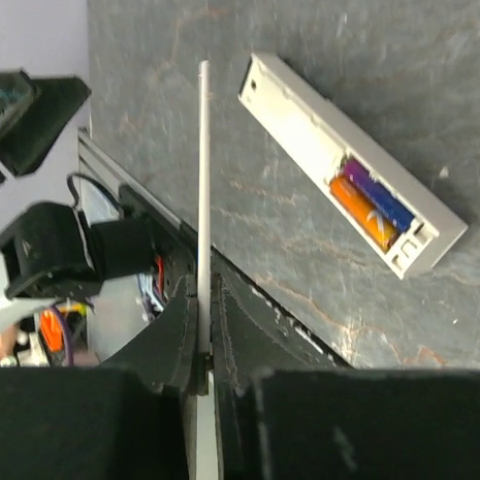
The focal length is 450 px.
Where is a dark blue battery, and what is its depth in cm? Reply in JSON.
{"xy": [390, 206], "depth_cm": 19.5}
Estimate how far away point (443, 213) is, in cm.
19.0
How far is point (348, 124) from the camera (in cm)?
22.5
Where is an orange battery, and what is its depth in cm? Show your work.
Pixel: (353, 201)
Opposite edges: (333, 179), (392, 243)
Size in the image = √((392 - 333)² + (243 - 179)²) = 87 px
Actual size ≈ 4.2 cm
Distance from the camera = focal length · actual size / size in the image = 450 · 4.2 / 87 = 21.7 cm
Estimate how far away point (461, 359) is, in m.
0.200
